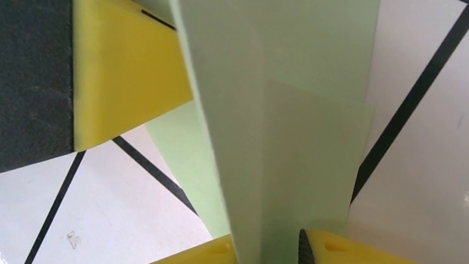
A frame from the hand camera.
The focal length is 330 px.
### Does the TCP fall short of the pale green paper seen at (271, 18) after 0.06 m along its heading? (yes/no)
No

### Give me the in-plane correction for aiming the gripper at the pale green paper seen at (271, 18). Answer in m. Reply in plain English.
In the wrist camera view, aligning the jaws with the pale green paper seen at (271, 18) takes a move of 0.002 m to the left and 0.055 m up.

